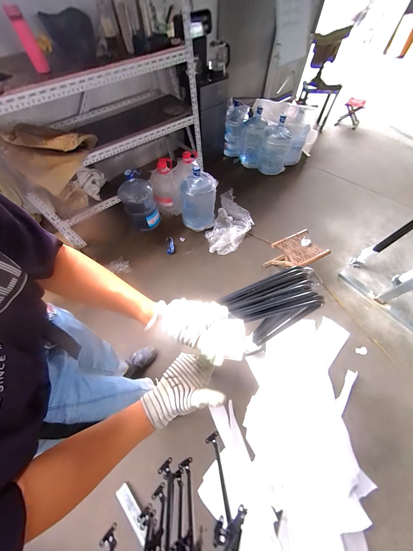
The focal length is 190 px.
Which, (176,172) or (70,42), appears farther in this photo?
(176,172)

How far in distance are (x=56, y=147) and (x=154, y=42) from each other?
0.904m

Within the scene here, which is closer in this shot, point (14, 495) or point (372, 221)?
point (14, 495)

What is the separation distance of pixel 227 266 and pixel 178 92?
1519 mm

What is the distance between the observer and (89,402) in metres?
0.464

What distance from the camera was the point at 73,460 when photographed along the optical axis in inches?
9.87

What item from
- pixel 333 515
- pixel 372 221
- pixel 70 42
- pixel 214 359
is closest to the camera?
pixel 214 359

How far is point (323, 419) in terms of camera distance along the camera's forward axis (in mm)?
988

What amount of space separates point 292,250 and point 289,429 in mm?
1010

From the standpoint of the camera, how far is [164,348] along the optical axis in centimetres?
120.5

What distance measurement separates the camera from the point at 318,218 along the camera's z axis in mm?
1659

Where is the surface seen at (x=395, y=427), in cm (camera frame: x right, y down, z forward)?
(97.5, 78.4, 97.7)

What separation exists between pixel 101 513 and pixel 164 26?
8.471ft

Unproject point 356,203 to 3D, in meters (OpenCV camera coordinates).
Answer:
(1.348, -0.643, 1.708)

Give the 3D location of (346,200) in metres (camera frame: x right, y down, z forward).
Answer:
(1.277, -0.680, 1.729)

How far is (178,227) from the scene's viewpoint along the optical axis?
5.586ft

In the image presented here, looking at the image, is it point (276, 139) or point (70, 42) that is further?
point (276, 139)

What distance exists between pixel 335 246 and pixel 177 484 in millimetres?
1730

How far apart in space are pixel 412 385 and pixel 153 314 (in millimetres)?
1534

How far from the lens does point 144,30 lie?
1156 millimetres

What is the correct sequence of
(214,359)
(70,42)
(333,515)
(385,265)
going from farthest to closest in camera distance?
(385,265) > (70,42) > (333,515) > (214,359)

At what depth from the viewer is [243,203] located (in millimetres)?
1930

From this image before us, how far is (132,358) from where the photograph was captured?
43.37 inches
